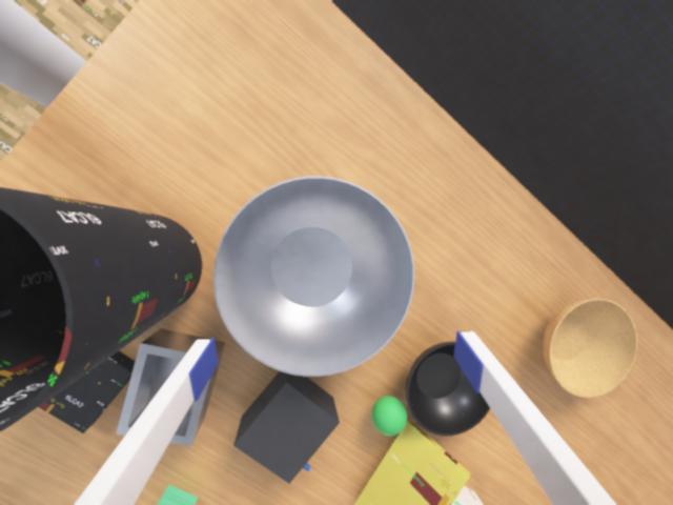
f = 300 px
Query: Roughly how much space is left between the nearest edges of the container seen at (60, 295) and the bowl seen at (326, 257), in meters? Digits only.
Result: 0.030
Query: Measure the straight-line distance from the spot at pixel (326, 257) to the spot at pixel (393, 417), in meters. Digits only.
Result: 0.188
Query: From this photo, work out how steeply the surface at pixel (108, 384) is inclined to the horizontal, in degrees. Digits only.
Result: 0
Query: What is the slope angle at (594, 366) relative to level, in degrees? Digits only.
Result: 45
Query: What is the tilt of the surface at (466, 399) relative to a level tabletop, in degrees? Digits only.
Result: 49
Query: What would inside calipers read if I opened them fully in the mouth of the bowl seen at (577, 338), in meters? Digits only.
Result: 0.115
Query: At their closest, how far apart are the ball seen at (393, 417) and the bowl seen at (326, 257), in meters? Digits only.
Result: 0.090
